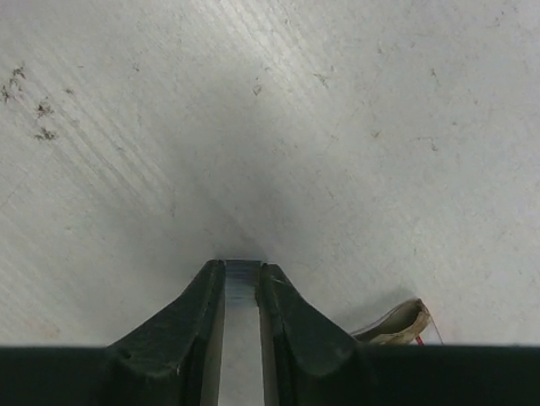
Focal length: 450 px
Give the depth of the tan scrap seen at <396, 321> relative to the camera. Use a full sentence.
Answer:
In this image, the depth of the tan scrap seen at <396, 321> is roughly 0.152 m.
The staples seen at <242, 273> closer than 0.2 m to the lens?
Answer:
Yes
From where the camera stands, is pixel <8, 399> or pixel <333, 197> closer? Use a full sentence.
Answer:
Comparing pixel <8, 399> and pixel <333, 197>, the smaller distance from the camera belongs to pixel <8, 399>.
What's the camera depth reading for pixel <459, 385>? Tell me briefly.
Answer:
The picture puts pixel <459, 385> at a depth of 0.032 m.
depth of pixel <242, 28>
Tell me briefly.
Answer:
Looking through the camera, pixel <242, 28> is about 0.131 m away.
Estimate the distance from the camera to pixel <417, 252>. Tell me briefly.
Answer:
Pixel <417, 252> is at a depth of 0.152 m.
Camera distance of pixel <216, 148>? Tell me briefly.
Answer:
The distance from the camera to pixel <216, 148> is 0.138 m.
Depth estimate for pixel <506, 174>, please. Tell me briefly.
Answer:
The camera sees pixel <506, 174> at a depth of 0.149 m.
